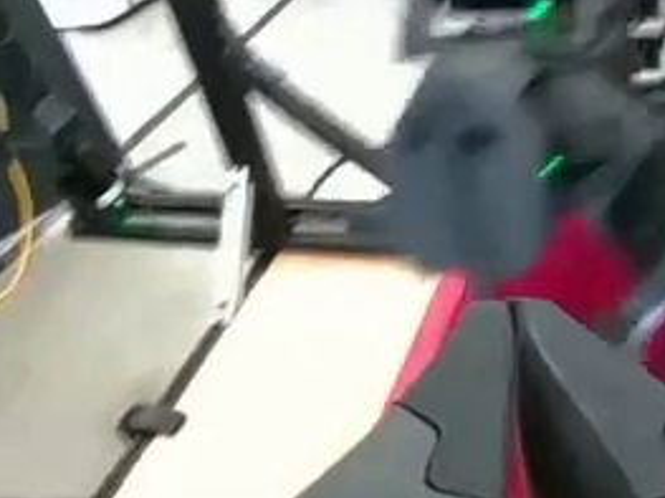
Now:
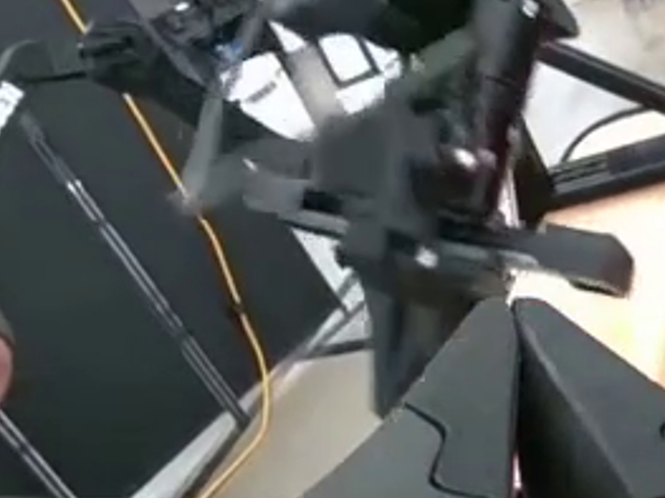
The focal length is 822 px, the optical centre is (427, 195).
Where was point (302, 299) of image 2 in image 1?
[84, 148]
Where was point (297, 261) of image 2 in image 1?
[84, 108]
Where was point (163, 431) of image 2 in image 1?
out of view
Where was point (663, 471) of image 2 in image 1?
on the gripper
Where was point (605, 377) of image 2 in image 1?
on the gripper
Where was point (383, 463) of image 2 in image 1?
on the gripper
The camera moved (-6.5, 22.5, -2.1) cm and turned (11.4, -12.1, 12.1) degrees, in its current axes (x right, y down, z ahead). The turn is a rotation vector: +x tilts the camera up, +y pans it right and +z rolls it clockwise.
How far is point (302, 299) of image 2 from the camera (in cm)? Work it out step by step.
Same point in image 1: (84, 148)
Lens distortion: small
Corrected for the turn = (84, 148) rotated by (-11.4, 12.1, -12.1) degrees = (284, 362)
Parallax in y = 362 - 299 = 63 px
Pixels from centre = 362 - 195 = 167 px
Depth = (focal length * move down - pixels from centre * move ahead) / parallax = (822 * 22.5 - 167 * (-2.1)) / 63 = (18495 - (-350.7)) / 63 = 18845.7 / 63 = 299.1 cm
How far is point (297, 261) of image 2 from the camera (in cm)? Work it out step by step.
Same point in image 1: (84, 108)
Lens distortion: small
Corrected for the turn = (84, 108) rotated by (-11.4, 12.1, -12.1) degrees = (279, 324)
Parallax in y = 324 - 261 = 63 px
Pixels from centre = 324 - 195 = 129 px
Depth = (focal length * move down - pixels from centre * move ahead) / parallax = (822 * 22.5 - 129 * (-2.1)) / 63 = (18495 - (-270.9)) / 63 = 18765.9 / 63 = 297.9 cm
